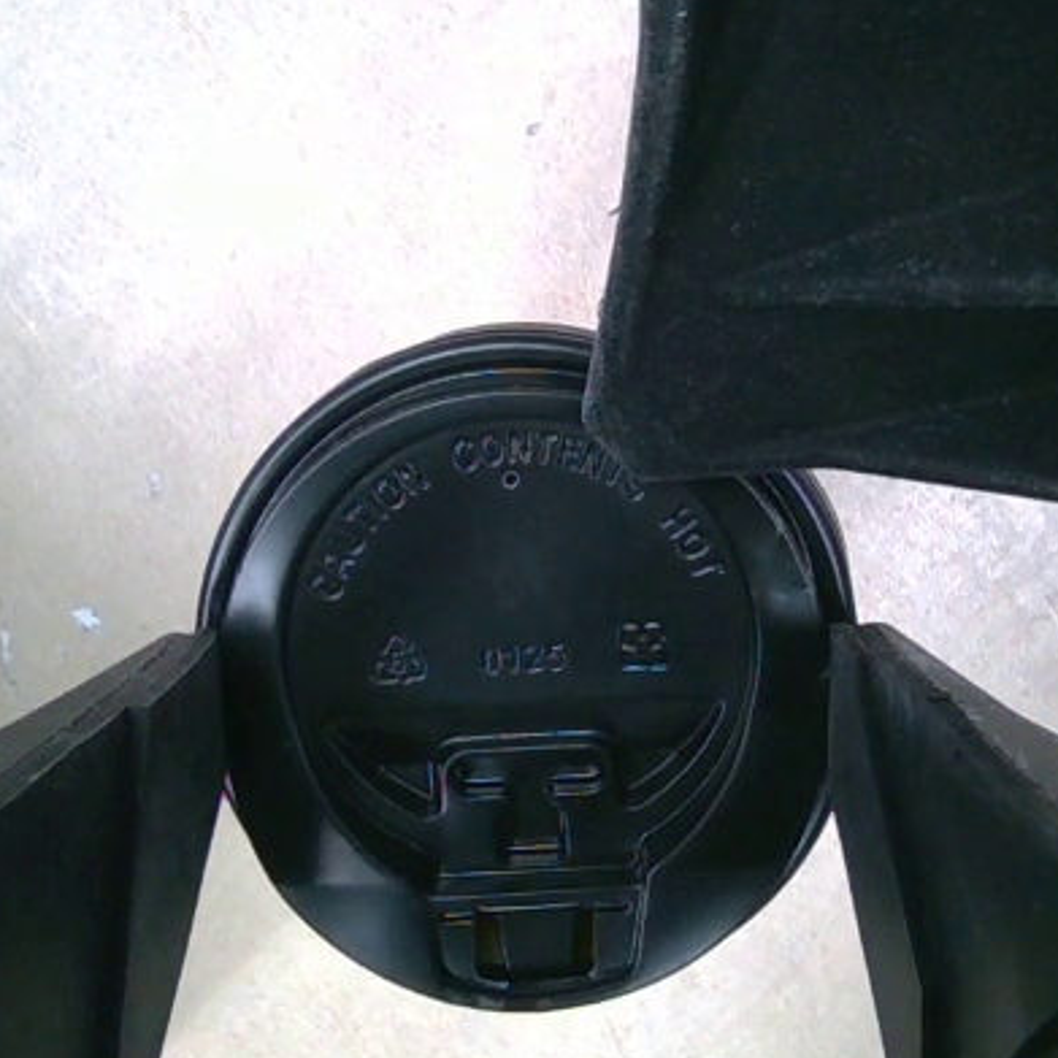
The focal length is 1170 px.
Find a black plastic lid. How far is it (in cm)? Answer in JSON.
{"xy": [518, 626], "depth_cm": 14.4}
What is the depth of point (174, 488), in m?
0.265
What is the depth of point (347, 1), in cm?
24.3
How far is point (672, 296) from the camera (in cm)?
10.5
